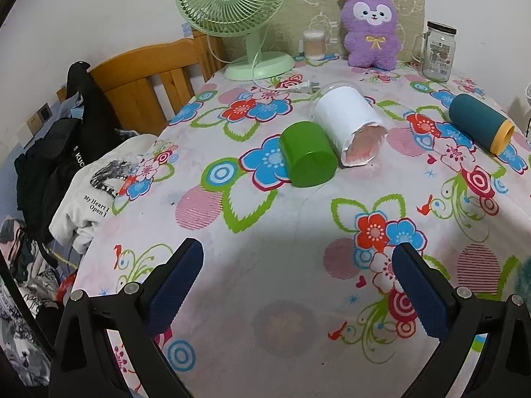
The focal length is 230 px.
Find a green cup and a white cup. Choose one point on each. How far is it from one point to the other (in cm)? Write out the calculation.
Green cup: at (308, 154), depth ~ 21.2 cm
White cup: at (349, 128), depth ~ 21.9 cm
Gap in the image plane ~ 4.9 cm
Depth gap = 21.9 - 21.2 = 0.7 cm
Total distance = sqrt(gap in the image plane**2 + depth gap**2) = sqrt(4.9**2 + 0.7**2) = 4.9 cm
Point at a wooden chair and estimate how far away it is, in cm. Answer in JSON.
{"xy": [146, 84], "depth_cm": 63.6}
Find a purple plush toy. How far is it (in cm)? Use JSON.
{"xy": [371, 29], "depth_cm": 43.1}
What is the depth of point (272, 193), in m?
0.24
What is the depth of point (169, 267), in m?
0.08
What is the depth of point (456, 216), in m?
0.20
